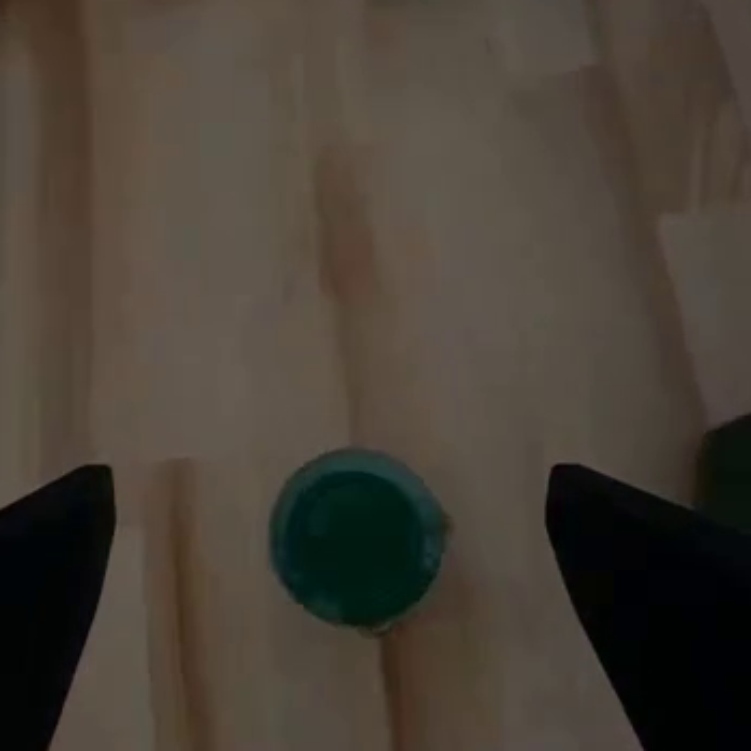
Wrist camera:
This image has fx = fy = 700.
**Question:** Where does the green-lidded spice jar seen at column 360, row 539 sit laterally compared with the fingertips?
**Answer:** 1.2 cm to the right

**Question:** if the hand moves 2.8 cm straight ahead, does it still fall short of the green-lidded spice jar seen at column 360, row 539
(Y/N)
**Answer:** Y

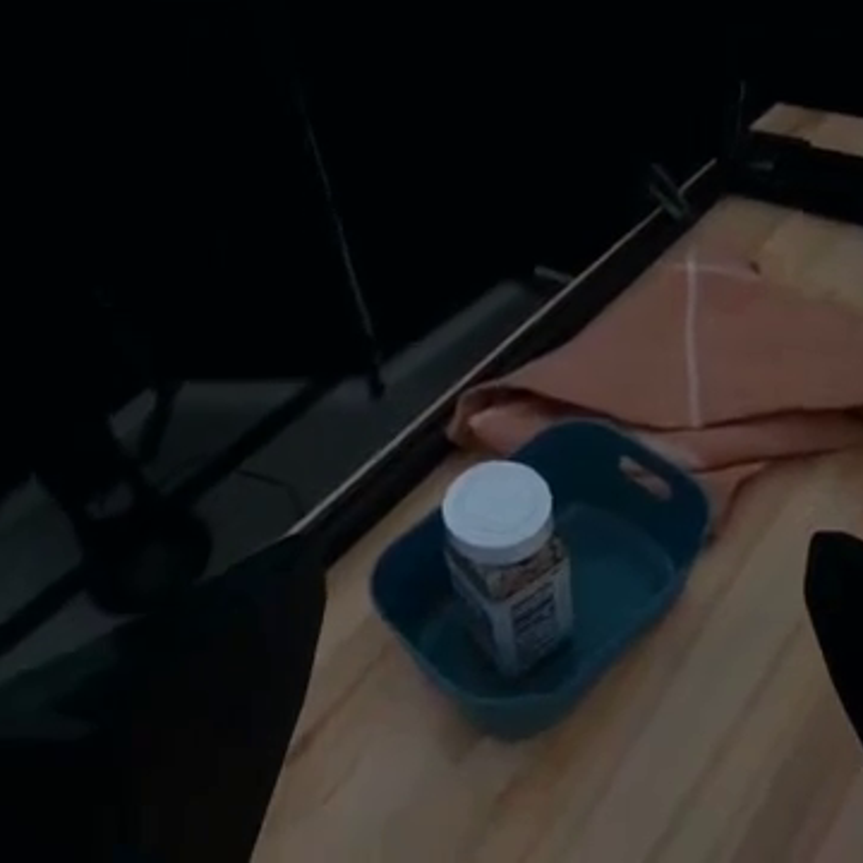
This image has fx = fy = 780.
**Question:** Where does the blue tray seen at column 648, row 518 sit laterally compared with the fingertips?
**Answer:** 6.7 cm to the right

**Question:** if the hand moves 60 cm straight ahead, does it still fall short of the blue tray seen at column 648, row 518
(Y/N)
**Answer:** N

